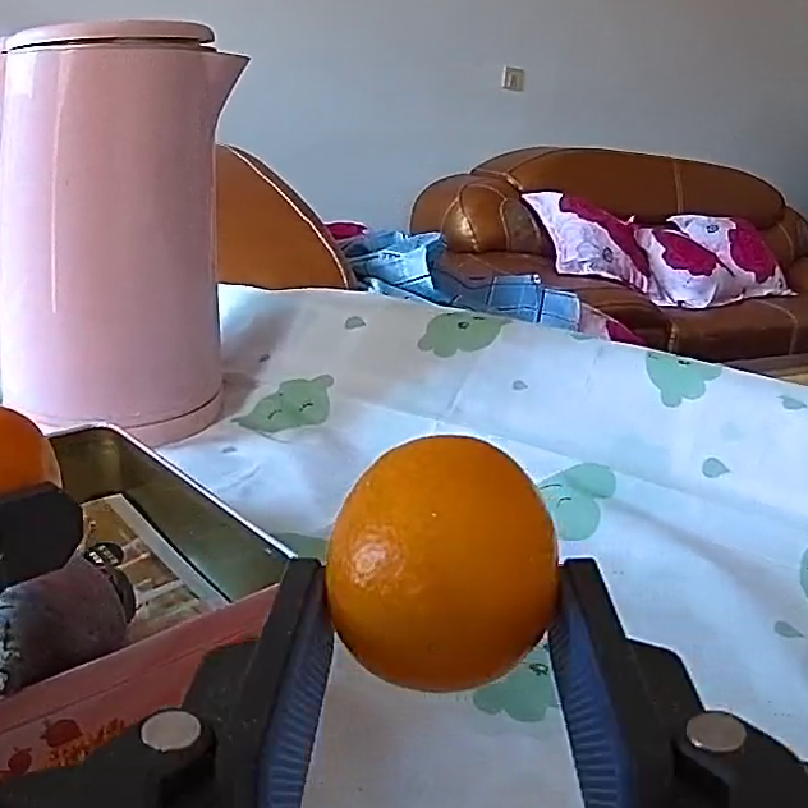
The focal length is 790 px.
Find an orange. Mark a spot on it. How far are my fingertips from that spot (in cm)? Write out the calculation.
Where the fingertips would meet: at (441, 594), depth ≈ 12.9 cm
Orange: at (442, 561), depth ≈ 10.4 cm
Forward = object depth - fingertip depth = 10.4 - 12.9 = -2.5 cm
Right of the fingertips ≈ 0.0 cm
Down from the fingertips ≈ -1.2 cm
Total distance = √(forward² + right² + down²) = √((-2.5)² + 0.0² + (-1.2)²) = 2.8 cm
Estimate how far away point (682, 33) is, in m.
3.237
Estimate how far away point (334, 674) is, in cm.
25.8
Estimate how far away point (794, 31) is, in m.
3.588
